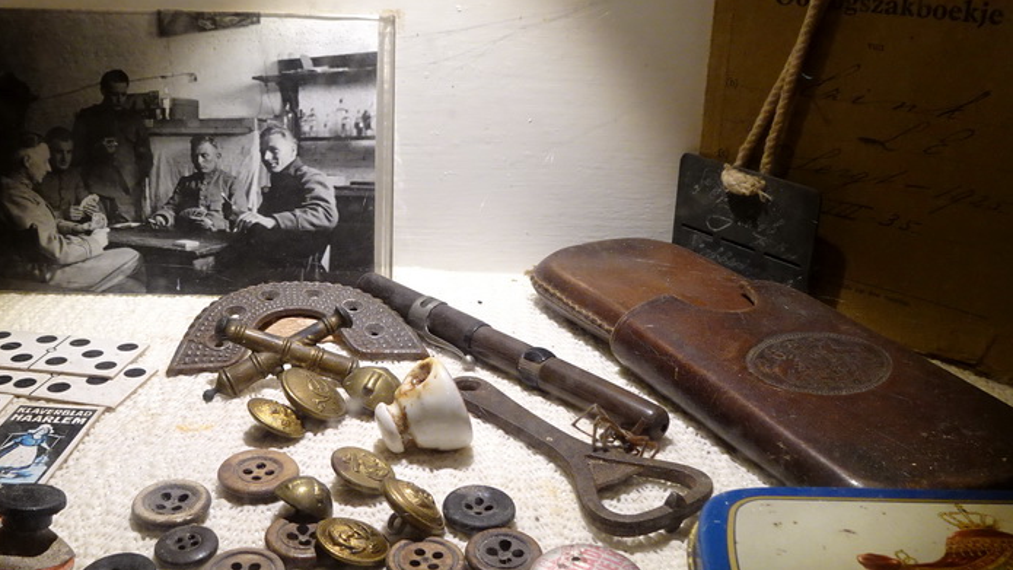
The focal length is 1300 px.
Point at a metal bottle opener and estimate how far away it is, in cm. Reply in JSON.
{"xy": [593, 464], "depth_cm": 36.3}
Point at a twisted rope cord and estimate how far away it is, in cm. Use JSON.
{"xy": [815, 8], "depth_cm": 42.0}
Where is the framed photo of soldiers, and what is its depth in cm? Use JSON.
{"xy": [169, 147], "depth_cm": 46.1}
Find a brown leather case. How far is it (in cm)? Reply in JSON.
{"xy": [796, 378], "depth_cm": 37.5}
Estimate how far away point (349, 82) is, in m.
0.46
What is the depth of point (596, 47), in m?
0.46
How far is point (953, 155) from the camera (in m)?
0.41
